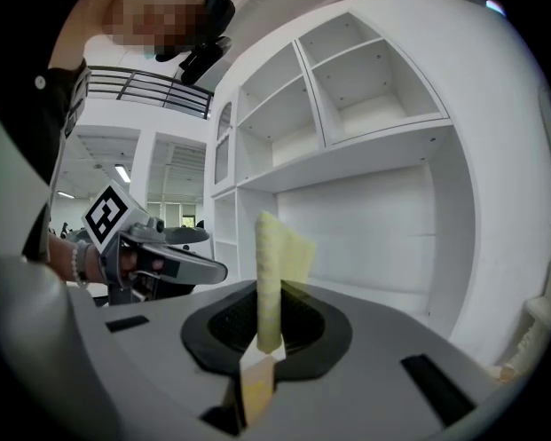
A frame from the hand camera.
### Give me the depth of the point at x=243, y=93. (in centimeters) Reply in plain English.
From the viewpoint of this photo, the point at x=243, y=93 is 60.0 cm away.

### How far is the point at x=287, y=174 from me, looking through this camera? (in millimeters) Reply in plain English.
The depth of the point at x=287, y=174 is 452 mm.

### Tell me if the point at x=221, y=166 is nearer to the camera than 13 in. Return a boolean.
false

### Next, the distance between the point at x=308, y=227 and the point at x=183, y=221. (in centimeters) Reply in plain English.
The actual distance between the point at x=308, y=227 and the point at x=183, y=221 is close to 576.1 cm.

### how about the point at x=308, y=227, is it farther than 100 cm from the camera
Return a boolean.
false

